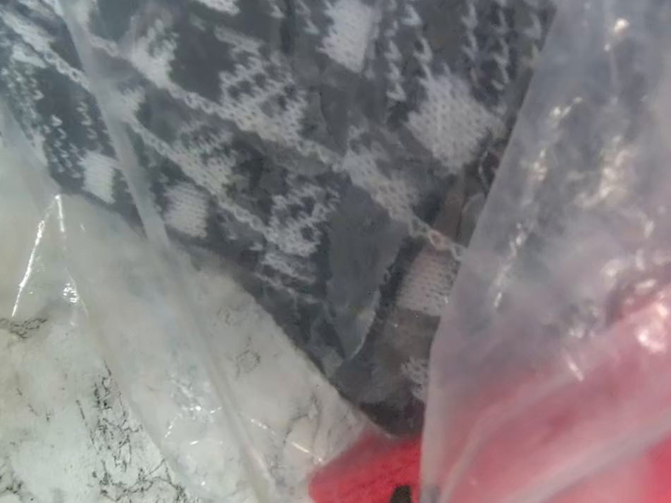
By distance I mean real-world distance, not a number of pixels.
range the point at (217, 195) to the point at (439, 273): 8.0 cm
distance camera to the point at (217, 195): 16.7 cm
estimated 3D distance, the point at (380, 368) to the point at (101, 239): 15.5 cm
